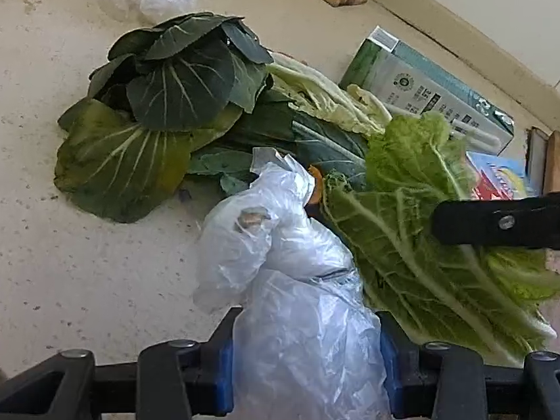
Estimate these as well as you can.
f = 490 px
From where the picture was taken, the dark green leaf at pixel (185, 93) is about 21.3 cm away.
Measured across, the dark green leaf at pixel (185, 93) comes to 5.1 cm.
